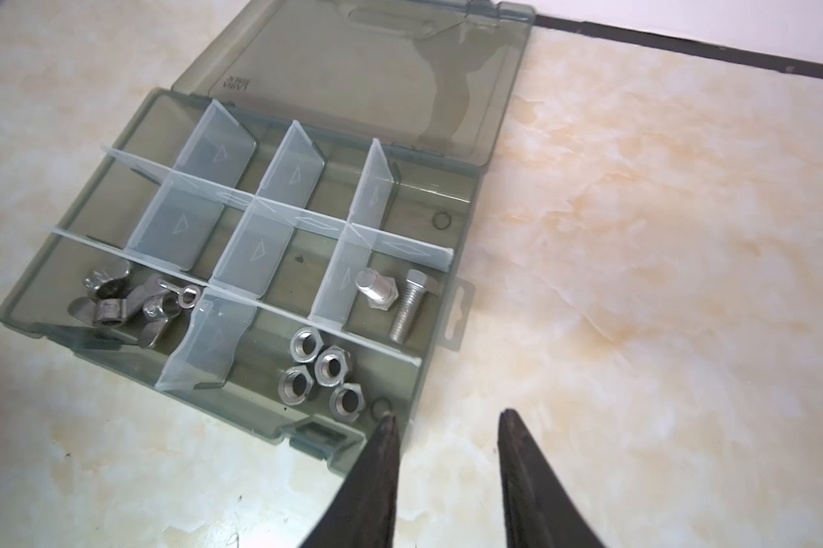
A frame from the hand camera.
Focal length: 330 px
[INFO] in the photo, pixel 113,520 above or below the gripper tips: below
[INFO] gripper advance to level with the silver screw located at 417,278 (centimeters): 13.5
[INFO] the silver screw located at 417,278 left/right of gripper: left
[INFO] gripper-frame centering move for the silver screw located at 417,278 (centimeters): left: 2.0; down: 3.8
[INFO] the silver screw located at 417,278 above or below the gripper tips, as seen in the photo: above
